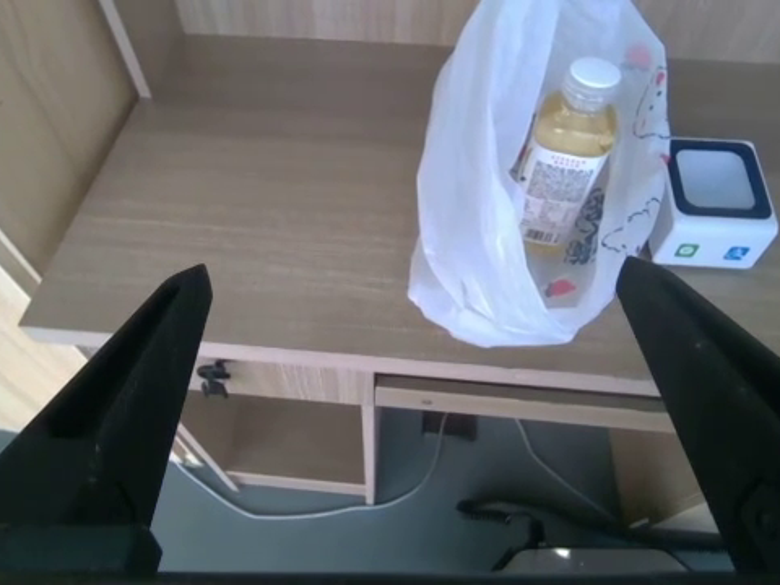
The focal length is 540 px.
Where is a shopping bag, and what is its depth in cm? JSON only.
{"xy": [468, 242], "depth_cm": 37.1}
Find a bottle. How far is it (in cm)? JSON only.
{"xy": [569, 155], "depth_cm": 40.8}
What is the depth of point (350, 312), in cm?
46.2
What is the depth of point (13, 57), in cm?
46.4
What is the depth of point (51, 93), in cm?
51.2
